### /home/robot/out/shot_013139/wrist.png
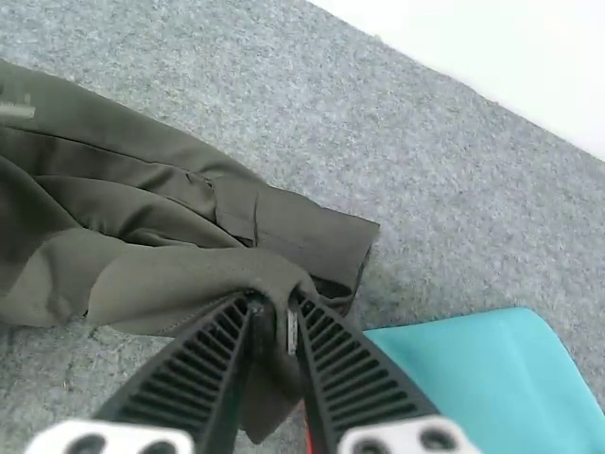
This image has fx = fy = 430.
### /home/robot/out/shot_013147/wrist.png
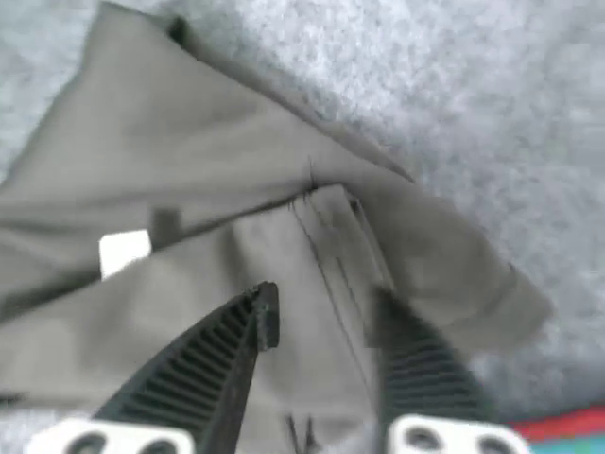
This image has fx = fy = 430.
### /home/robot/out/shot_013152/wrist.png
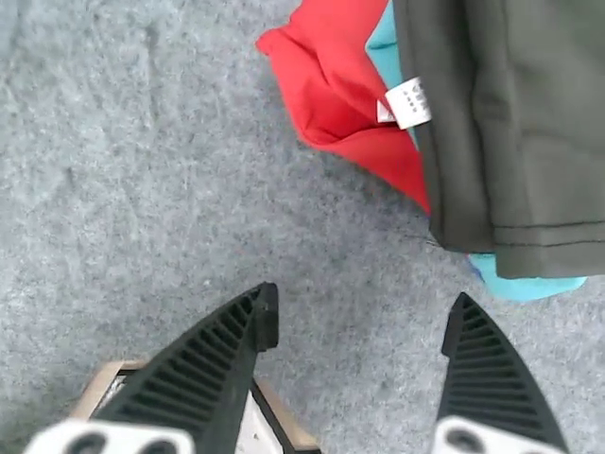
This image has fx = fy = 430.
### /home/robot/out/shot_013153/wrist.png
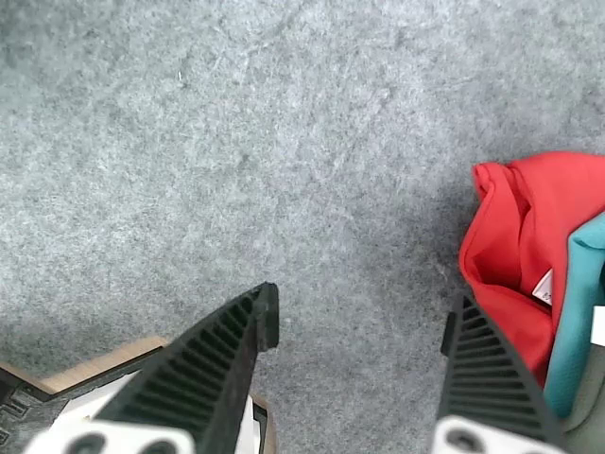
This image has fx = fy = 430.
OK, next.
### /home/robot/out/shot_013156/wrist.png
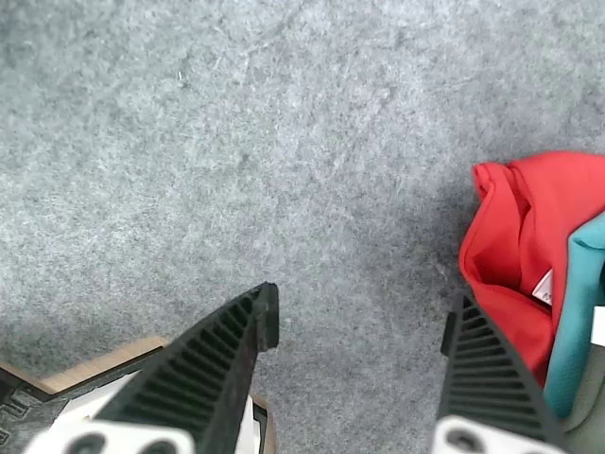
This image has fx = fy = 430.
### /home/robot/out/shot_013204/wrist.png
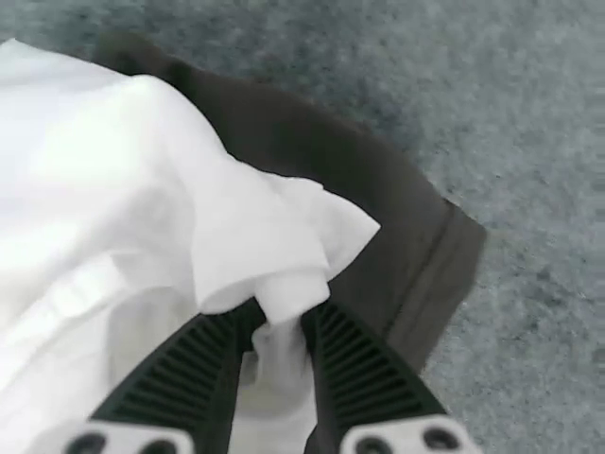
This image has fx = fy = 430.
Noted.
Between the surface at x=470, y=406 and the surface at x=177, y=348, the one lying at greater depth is the surface at x=470, y=406.
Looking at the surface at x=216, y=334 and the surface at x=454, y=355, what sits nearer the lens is the surface at x=216, y=334.
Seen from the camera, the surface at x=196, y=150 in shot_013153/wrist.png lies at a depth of 20.5 cm.
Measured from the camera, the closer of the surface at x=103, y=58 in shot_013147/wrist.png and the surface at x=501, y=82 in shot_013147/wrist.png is the surface at x=103, y=58 in shot_013147/wrist.png.
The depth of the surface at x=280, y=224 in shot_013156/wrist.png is 21.6 cm.
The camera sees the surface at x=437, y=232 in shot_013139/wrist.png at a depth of 37.6 cm.
